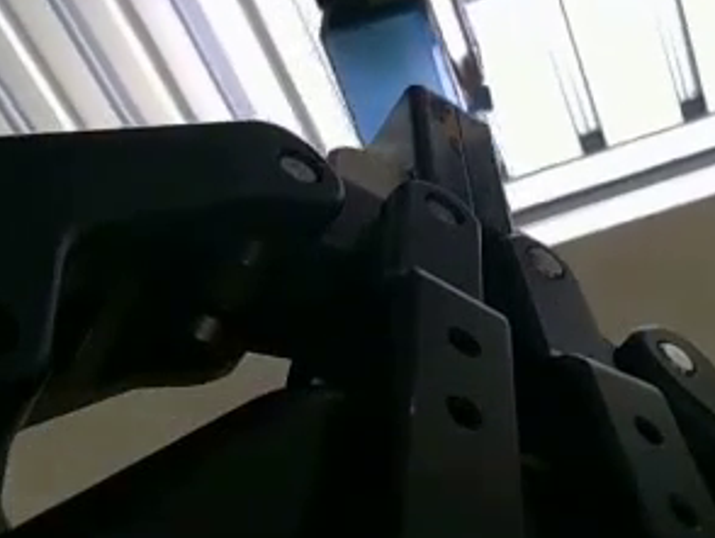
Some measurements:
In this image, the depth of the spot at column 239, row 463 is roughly 7.8cm.
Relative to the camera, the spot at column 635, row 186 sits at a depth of 36.9cm.
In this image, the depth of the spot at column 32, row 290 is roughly 7.8cm.
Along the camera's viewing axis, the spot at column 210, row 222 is 9.9cm out.
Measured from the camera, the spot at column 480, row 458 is 8.0cm away.
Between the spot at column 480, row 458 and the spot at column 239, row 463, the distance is 1.9cm.
